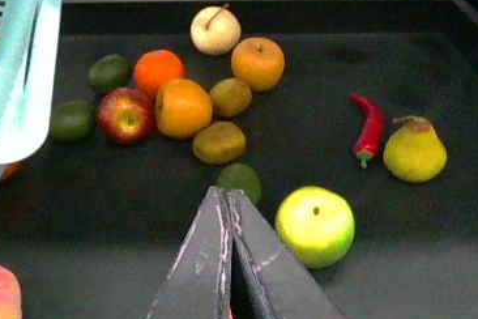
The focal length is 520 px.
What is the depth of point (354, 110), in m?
0.79
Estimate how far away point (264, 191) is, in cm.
65.7
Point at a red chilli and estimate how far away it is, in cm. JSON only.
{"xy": [366, 149], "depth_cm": 69.1}
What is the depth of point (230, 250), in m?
0.08
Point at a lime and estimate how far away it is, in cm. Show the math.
Pixel: (235, 177)
Edges: (222, 170), (260, 189)
Size in pixels = sqrt((260 - 222)**2 + (189 - 170)**2) = 42 px
Physical size ~ 5.0 cm
Depth = focal length * physical size / size in pixels = 520 * 5.0 / 42 = 61.9 cm
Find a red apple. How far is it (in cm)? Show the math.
Pixel: (124, 111)
Edges: (97, 116), (154, 116)
Size in pixels = 154 - 97 = 57 px
Physical size ~ 7.9 cm
Depth = focal length * physical size / size in pixels = 520 * 7.9 / 57 = 72.1 cm
